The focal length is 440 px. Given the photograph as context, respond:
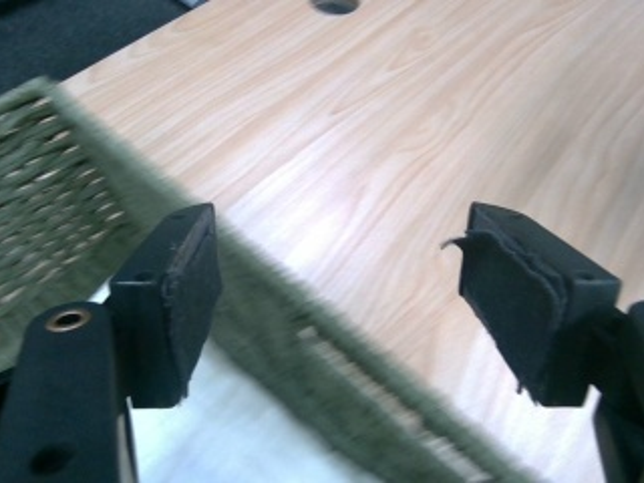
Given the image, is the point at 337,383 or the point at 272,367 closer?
the point at 337,383

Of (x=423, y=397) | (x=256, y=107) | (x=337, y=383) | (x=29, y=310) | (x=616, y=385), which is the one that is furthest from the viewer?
(x=256, y=107)

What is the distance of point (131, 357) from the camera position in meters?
0.075

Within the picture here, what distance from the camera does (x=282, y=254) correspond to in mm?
281

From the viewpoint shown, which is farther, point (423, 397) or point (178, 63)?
point (178, 63)

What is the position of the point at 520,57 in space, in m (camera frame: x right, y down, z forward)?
(0.181, -0.169, 0.403)

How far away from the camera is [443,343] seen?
0.848ft

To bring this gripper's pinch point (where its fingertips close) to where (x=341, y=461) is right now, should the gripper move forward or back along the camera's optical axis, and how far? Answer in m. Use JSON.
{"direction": "forward", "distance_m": 0.106}

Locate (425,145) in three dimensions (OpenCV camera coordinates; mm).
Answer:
(79, -73, 338)

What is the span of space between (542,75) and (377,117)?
0.541 feet

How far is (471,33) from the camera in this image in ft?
1.369

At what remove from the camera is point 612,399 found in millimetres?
72

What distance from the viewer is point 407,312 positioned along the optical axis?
0.267m

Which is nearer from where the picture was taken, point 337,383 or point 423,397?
point 423,397

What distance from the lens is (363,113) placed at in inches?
13.81

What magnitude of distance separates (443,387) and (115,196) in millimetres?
212

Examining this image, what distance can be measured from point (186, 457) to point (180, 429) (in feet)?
0.045

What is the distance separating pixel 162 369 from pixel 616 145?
0.395 m

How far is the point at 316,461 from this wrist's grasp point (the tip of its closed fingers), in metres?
0.148

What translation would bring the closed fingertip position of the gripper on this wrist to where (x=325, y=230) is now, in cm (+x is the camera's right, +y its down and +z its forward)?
(-0.5, -1.5, 17.9)

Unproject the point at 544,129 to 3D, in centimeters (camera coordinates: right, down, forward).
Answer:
(17.9, -9.0, 35.6)

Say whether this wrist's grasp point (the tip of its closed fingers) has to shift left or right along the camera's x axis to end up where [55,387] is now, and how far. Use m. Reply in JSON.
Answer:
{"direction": "left", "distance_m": 0.042}

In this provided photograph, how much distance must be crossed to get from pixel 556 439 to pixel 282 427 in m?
0.146

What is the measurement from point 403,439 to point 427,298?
0.391 feet

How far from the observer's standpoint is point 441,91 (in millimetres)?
371

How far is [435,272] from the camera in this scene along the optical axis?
28.2cm

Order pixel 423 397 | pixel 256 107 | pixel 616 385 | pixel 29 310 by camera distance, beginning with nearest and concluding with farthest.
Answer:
1. pixel 616 385
2. pixel 423 397
3. pixel 29 310
4. pixel 256 107
